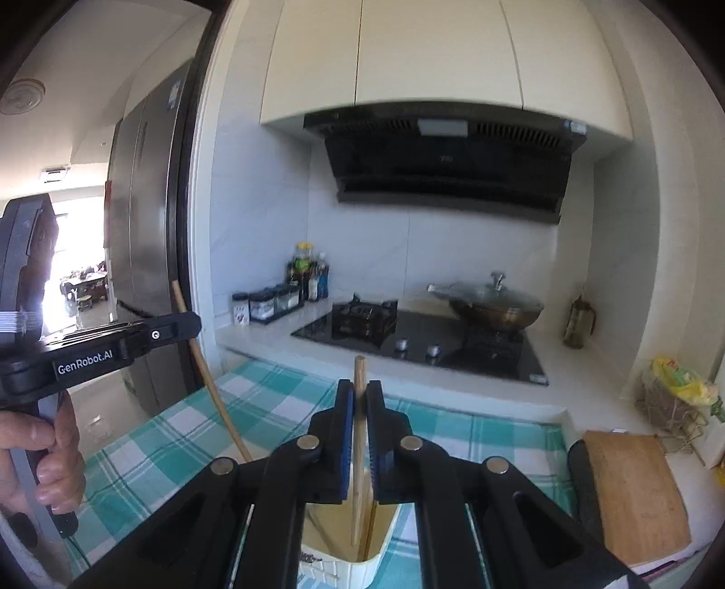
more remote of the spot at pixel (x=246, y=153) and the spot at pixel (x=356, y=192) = The spot at pixel (x=356, y=192)
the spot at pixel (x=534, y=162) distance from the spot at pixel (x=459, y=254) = 48 centimeters
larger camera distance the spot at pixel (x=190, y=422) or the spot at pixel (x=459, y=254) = The spot at pixel (x=459, y=254)
